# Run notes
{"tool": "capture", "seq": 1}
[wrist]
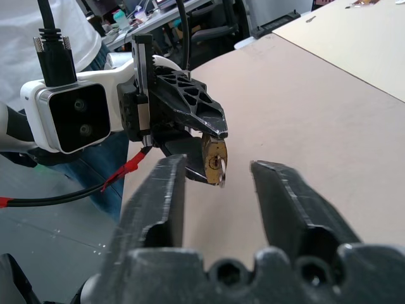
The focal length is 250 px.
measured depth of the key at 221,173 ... 122 millimeters
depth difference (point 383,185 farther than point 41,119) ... 75 millimeters
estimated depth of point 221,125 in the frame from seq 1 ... 119 millimeters
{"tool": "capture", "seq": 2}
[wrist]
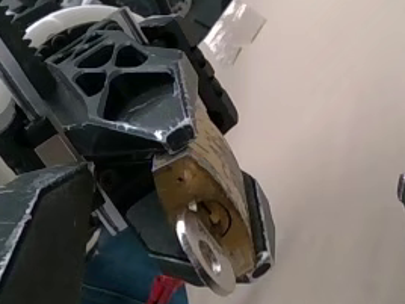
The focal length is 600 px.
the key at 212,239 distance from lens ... 90 millimeters
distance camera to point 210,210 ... 90 millimeters
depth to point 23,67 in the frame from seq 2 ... 138 millimeters
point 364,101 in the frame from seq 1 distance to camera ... 303 millimeters
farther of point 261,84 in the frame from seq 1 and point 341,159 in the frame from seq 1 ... point 261,84 in the frame from seq 1
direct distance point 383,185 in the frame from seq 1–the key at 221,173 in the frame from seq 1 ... 186 millimeters
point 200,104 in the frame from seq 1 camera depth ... 131 millimeters
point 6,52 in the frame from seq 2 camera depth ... 139 millimeters
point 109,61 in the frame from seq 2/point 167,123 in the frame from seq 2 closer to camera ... point 167,123 in the frame from seq 2
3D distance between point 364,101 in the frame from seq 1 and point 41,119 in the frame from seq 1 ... 339 millimeters
